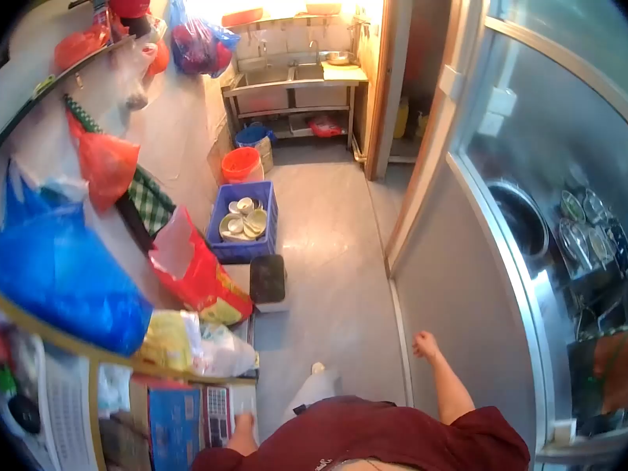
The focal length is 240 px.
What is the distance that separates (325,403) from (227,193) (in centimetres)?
159.5

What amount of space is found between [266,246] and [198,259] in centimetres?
70.3

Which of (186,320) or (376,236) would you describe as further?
(376,236)

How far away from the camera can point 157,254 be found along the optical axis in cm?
71.5

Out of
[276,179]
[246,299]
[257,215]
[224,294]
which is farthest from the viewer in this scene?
[276,179]

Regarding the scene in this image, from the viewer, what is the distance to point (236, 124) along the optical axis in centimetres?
196.0

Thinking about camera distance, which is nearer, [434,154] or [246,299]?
[434,154]

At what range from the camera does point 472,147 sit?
29.94 inches

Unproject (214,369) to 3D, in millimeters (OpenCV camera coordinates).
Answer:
(-332, 439, 658)

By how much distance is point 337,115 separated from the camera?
2.063m

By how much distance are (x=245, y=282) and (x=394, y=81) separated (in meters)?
1.546

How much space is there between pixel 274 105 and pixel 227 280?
1663 millimetres

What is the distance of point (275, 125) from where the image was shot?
213.8cm

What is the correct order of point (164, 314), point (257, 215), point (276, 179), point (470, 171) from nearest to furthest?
point (164, 314)
point (470, 171)
point (257, 215)
point (276, 179)

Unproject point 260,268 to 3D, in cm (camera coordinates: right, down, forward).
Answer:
(-32.2, 20.1, 143.1)

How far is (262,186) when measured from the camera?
6.312ft

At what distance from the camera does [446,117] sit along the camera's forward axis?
2.091 feet

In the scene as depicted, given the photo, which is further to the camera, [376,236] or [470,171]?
[376,236]

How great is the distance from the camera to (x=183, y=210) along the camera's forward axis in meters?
0.855

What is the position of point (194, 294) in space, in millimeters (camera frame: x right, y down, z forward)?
(-413, 203, 742)

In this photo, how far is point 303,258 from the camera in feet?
5.532

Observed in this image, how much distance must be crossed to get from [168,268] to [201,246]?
152 mm

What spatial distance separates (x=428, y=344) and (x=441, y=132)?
0.683 meters
